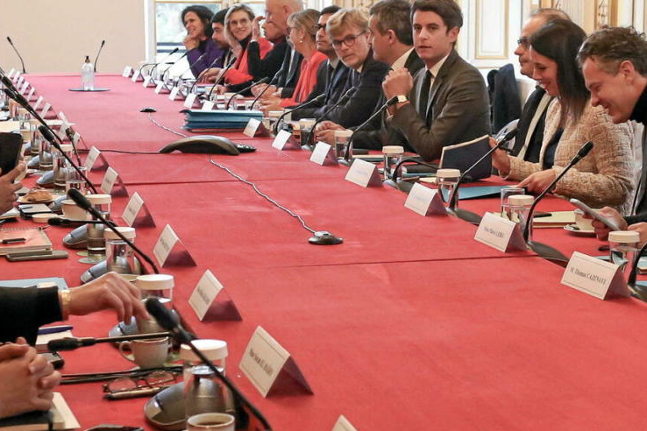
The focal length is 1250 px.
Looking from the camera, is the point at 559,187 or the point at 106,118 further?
the point at 106,118

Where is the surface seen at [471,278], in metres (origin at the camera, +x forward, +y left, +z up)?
(2.61, -0.31, -0.13)

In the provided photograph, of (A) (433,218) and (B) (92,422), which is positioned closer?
(B) (92,422)

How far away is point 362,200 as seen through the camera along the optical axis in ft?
12.3

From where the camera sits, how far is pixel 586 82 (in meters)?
3.82

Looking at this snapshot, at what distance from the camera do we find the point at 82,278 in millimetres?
2693

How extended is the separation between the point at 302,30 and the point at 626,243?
5.52 meters

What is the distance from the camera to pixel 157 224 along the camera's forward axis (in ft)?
10.8

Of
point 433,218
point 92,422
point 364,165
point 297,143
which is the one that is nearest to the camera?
point 92,422

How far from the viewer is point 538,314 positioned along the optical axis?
2270 millimetres

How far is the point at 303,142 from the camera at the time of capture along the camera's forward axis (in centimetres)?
522

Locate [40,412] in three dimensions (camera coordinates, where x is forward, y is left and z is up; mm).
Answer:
(1783, 403, -280)

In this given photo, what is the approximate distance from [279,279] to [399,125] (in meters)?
2.45

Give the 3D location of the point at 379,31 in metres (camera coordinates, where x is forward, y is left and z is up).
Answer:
(5.79, -0.26, 0.84)

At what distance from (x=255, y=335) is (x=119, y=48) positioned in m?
10.4

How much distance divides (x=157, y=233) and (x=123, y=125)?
2.92m

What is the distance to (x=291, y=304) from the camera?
238 cm

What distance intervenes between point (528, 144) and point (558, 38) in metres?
0.55

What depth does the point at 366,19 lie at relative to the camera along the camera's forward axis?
6.46 metres

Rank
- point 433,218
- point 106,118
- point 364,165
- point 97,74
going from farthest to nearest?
point 97,74, point 106,118, point 364,165, point 433,218

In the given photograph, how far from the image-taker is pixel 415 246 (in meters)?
2.97

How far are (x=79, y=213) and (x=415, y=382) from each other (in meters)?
1.81

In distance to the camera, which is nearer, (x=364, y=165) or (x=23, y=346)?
(x=23, y=346)
